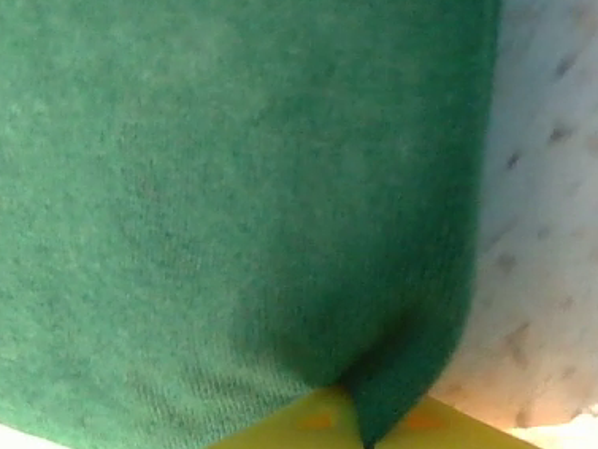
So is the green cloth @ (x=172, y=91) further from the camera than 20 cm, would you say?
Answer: no
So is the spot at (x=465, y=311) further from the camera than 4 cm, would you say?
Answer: yes
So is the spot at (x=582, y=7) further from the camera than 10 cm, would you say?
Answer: no
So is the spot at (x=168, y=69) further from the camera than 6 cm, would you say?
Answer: yes
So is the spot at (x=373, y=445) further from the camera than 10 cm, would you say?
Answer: no
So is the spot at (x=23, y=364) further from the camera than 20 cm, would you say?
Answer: no
